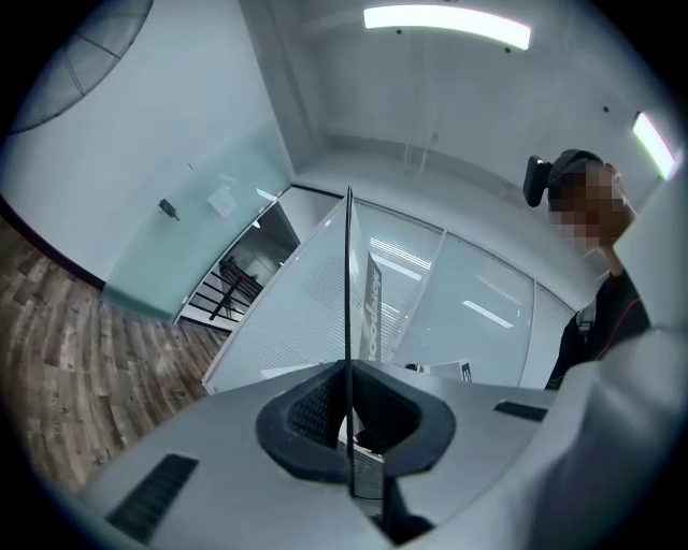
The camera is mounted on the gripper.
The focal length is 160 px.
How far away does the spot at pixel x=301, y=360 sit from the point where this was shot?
I'd estimate 98 cm.

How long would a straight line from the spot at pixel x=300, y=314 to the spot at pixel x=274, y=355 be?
Close to 34 cm.

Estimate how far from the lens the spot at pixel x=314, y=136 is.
About 191 cm from the camera.

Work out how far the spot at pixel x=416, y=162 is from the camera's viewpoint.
About 178 cm.

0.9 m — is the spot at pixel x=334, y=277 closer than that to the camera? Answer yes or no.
no

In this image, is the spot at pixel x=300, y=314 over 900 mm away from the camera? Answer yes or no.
yes

